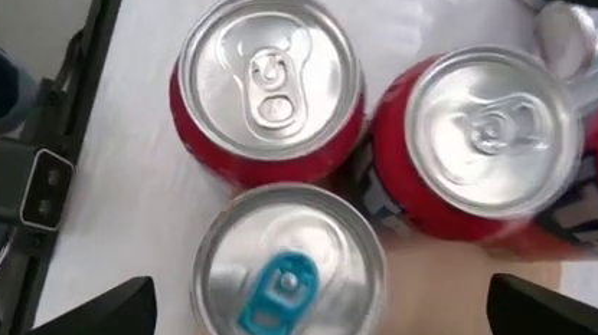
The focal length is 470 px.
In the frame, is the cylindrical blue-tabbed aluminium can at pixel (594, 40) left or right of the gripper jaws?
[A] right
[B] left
[A]

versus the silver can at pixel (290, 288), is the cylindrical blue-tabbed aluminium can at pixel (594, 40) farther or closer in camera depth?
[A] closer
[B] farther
[B]

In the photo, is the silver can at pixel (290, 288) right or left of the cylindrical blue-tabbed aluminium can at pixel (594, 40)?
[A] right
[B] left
[B]

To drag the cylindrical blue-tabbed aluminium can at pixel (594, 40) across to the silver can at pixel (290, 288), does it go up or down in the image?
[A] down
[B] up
[A]

